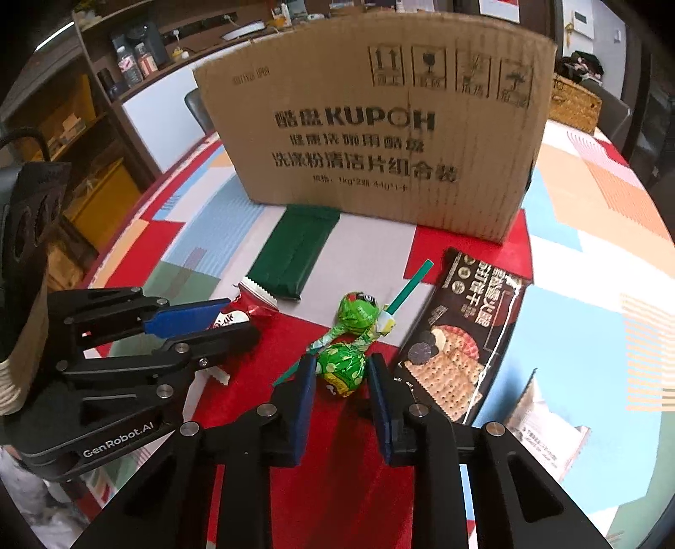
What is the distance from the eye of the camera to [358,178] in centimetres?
16.5

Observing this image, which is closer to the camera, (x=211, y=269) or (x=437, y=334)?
(x=437, y=334)

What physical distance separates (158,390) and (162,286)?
7.07 inches

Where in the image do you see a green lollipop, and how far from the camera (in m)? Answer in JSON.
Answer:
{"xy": [341, 368], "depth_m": 0.109}

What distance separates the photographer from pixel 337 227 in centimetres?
20.0

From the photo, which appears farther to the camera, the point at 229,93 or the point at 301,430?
the point at 229,93

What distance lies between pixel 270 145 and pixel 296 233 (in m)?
0.07

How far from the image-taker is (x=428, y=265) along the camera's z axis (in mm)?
155

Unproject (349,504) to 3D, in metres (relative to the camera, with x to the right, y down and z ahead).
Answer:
(0.004, 0.111, 0.102)

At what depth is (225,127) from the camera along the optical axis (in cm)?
15.7

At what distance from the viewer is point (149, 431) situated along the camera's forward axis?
6.1 centimetres

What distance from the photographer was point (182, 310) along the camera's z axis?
0.13 metres

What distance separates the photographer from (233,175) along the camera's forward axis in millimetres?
289

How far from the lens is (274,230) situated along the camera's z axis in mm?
204

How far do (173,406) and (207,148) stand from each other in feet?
1.50

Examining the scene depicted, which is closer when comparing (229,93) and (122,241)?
(229,93)

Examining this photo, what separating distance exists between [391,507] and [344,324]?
10.5cm

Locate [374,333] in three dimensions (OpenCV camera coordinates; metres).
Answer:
(0.018, 0.022, 0.135)
